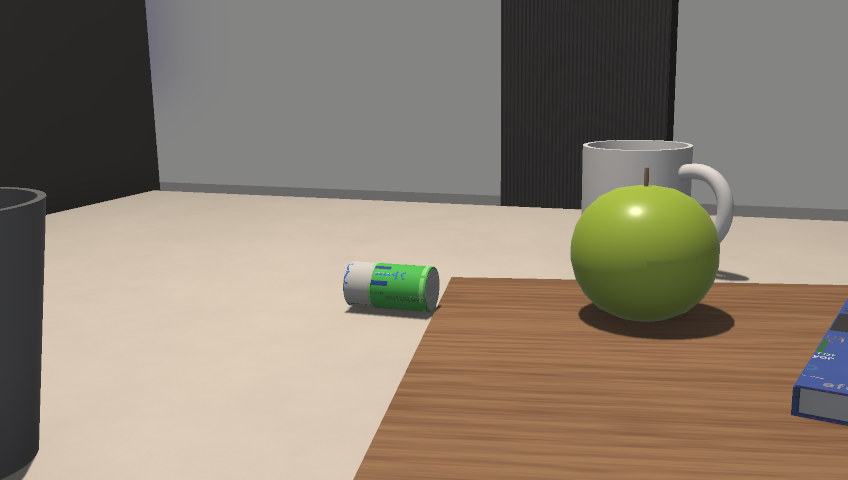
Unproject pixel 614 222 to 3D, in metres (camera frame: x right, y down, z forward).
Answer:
(0.097, -0.009, 0.445)

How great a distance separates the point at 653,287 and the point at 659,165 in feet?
0.47

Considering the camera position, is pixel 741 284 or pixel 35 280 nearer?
pixel 35 280

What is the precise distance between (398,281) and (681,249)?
0.15 m

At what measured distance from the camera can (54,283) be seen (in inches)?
22.87

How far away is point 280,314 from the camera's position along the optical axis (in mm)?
501

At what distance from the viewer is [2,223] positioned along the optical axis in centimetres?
28.7

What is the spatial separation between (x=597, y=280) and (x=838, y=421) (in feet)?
0.47

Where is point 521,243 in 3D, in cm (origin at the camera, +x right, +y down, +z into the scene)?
(7.6, 0.3, 67.9)

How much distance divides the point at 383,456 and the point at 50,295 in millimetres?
325

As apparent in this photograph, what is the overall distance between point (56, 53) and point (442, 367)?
620mm

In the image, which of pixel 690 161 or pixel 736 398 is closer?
pixel 736 398

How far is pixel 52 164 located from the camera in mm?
850

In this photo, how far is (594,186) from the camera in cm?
57.9

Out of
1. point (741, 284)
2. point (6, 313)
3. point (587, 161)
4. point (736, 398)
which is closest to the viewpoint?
point (6, 313)

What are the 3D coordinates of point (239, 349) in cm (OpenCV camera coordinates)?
(-9.3, 5.5, 44.1)

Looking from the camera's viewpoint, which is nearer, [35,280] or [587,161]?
[35,280]

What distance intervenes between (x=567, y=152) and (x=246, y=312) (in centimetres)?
148.1

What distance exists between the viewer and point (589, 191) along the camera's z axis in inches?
23.04

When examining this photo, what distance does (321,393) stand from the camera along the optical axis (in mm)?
381

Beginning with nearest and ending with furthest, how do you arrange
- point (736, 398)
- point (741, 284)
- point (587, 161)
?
point (736, 398) → point (741, 284) → point (587, 161)

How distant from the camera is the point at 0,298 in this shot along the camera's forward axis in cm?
29.2

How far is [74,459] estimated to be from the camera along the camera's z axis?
0.32m
